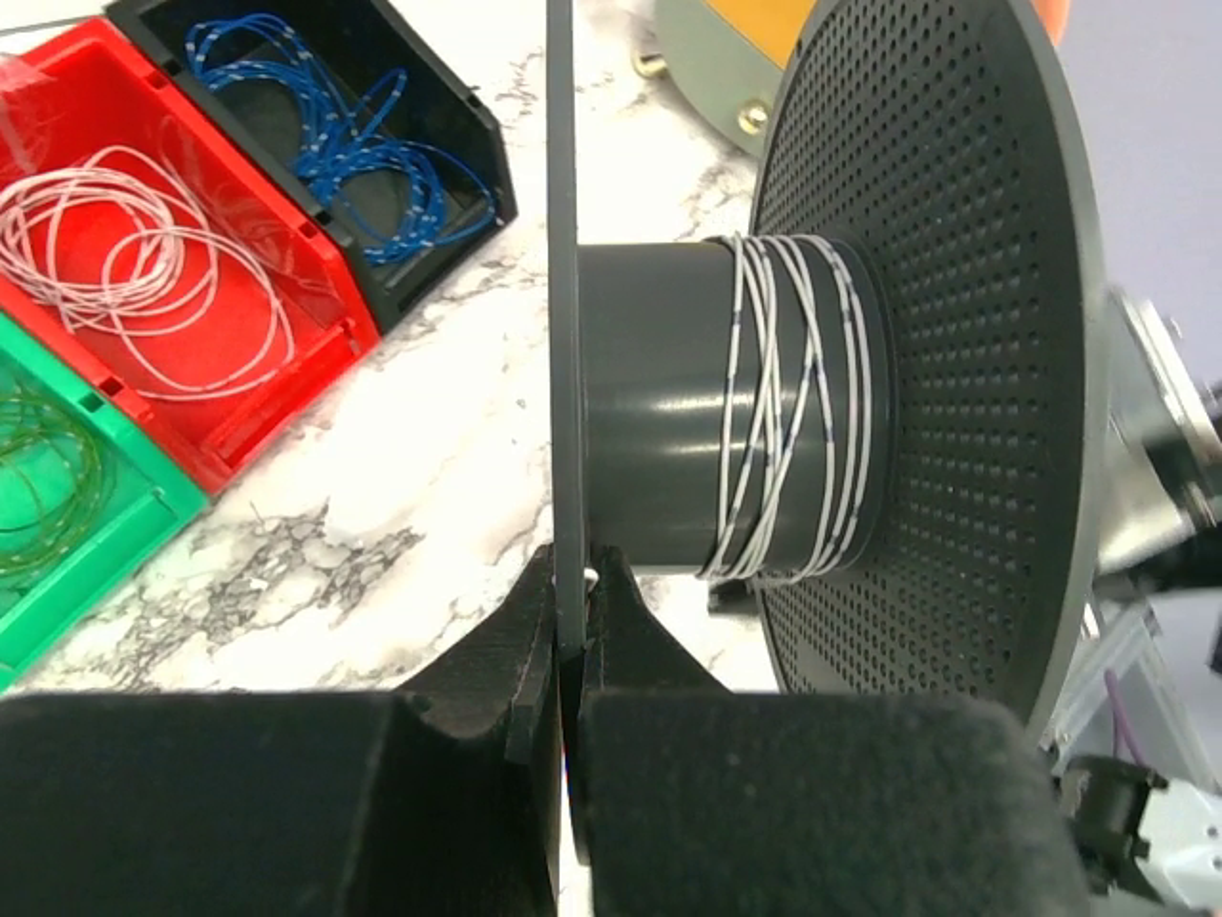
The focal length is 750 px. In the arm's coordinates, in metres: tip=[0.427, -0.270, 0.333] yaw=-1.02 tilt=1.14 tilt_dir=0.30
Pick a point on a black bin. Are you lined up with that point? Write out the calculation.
Black bin: pixel (358, 39)
Spot straight below the gripper: (343, 603)
Error right in the image ≈ -0.024 m
Error up in the image ≈ 0.305 m
Image right, in the arm's axes = (cos(yaw), sin(yaw)) = (cos(-1.02), sin(-1.02)) = (0.523, -0.852)
Image up, in the arm's axes = (-sin(yaw), cos(yaw)) = (0.852, 0.523)
Move = error right × image right + error up × image up = -0.024 × (0.523, -0.852) + 0.305 × (0.852, 0.523) = (0.247, 0.180) m
Goal = tip + move = (0.427, -0.270) + (0.247, 0.180) = (0.674, -0.090) m
Length of the move = √(0.247² + 0.180²) = 0.306 m
Lined up (within 0.02 m)? 0.306 ≥ 0.02, so no
